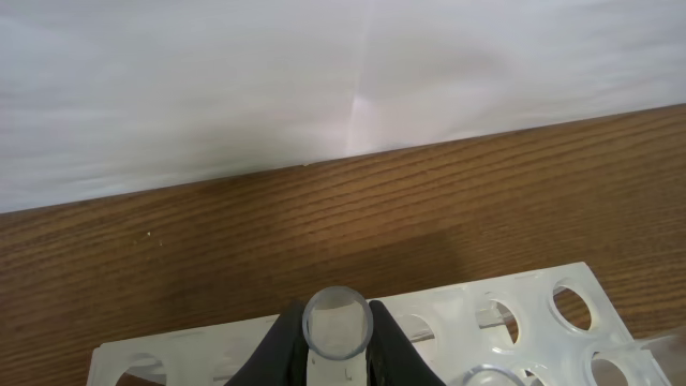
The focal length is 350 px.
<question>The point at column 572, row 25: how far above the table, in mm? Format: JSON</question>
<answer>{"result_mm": 95}</answer>
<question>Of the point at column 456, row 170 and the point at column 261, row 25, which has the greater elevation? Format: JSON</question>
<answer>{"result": "point at column 261, row 25"}</answer>
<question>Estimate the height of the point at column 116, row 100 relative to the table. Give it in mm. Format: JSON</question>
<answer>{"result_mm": 79}</answer>
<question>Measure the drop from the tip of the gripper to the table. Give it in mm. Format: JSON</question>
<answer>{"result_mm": 114}</answer>
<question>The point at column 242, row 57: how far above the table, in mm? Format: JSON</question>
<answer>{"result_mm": 97}</answer>
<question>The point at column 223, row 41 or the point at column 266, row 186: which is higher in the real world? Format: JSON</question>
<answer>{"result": "point at column 223, row 41"}</answer>
